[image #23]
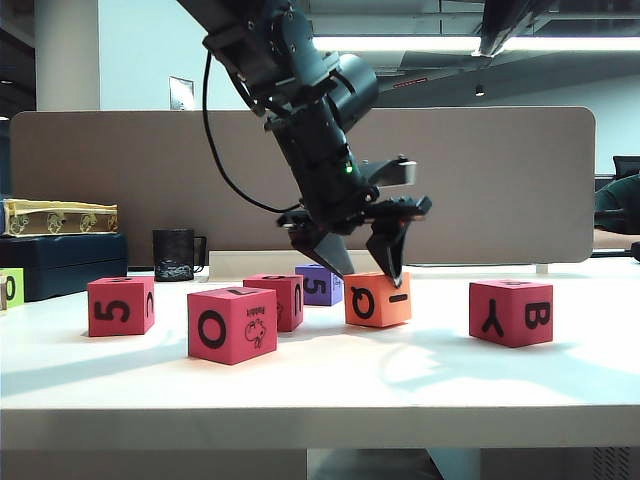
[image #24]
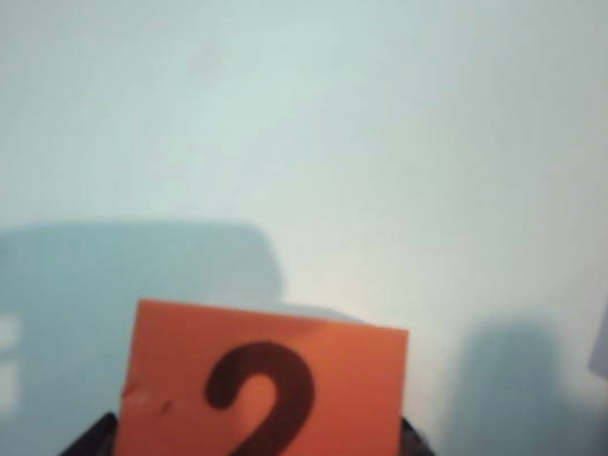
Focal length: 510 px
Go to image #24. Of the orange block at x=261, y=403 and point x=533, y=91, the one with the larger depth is point x=533, y=91.
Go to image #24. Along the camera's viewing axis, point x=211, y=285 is 146 mm out.
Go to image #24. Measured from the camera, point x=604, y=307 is 149 mm away.
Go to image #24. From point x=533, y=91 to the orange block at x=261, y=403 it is 127 mm.
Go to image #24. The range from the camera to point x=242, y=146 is 153 mm.
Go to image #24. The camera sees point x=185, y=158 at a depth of 152 mm.
